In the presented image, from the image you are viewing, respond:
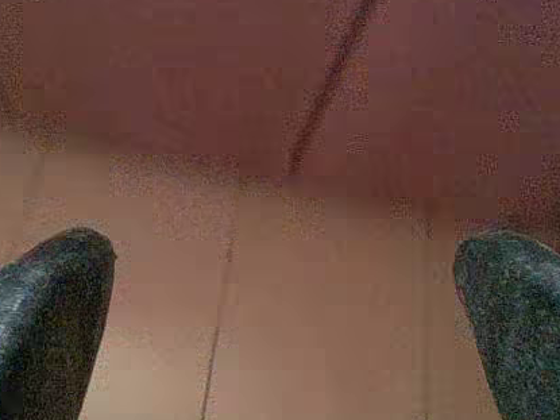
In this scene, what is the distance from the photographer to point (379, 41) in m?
0.495

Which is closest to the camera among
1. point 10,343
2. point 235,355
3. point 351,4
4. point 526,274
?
point 10,343

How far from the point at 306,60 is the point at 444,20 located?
0.428 feet

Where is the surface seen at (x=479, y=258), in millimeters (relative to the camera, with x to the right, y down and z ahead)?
(34, 8, 96)

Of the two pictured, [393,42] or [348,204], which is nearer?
[393,42]

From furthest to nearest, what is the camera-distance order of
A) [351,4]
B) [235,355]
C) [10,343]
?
[235,355] → [351,4] → [10,343]

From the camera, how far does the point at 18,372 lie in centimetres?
6.0

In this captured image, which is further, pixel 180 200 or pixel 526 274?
pixel 180 200

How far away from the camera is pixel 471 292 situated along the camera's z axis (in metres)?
0.100

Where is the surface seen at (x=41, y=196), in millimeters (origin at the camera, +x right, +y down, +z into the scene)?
(-348, -20, 764)

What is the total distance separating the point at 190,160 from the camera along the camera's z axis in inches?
30.80

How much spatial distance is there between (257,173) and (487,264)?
70.4 cm

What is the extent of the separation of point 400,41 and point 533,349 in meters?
0.454

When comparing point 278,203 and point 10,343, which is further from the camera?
point 278,203

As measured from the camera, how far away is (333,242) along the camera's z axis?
2.712 feet

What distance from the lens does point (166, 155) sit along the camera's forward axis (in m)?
0.779

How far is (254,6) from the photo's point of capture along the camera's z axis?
469mm

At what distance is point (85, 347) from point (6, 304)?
0.073ft

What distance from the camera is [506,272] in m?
0.086

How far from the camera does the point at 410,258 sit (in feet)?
2.765

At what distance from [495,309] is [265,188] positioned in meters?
0.751

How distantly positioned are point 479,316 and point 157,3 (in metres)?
0.458

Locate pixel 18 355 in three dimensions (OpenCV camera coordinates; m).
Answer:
(-0.030, 0.017, 0.060)
